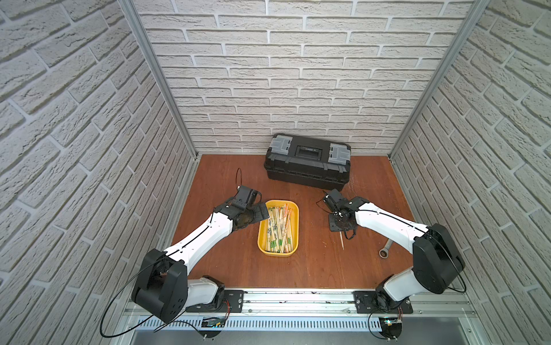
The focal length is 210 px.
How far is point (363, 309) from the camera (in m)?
0.743
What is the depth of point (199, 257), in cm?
49.1
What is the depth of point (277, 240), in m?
0.879
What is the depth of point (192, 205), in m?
1.020
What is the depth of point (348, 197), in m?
1.055
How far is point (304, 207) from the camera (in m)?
1.013
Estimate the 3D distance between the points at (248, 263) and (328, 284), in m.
0.323
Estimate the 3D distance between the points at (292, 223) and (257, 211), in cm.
23.3
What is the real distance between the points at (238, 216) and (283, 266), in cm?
36.6
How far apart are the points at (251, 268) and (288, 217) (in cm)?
26.5
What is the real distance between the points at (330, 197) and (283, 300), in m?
0.423
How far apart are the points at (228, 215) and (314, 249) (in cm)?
46.2
